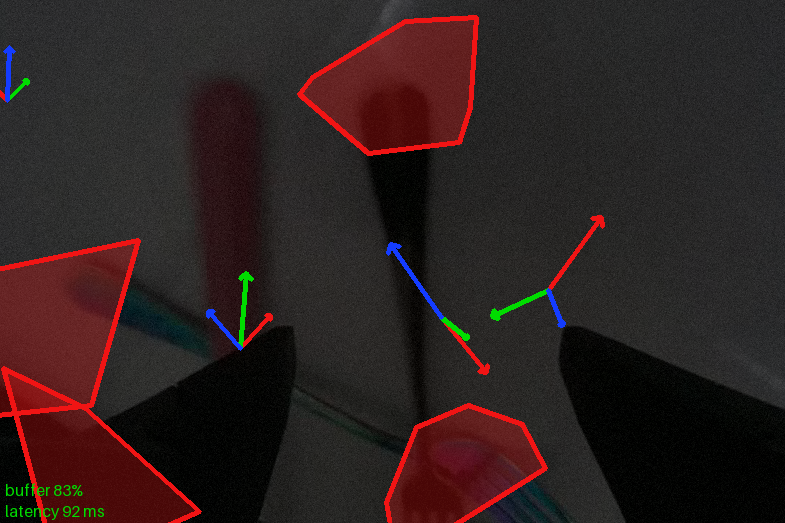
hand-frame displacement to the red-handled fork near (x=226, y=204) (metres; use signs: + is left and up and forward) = 0.070, 0.017, 0.077
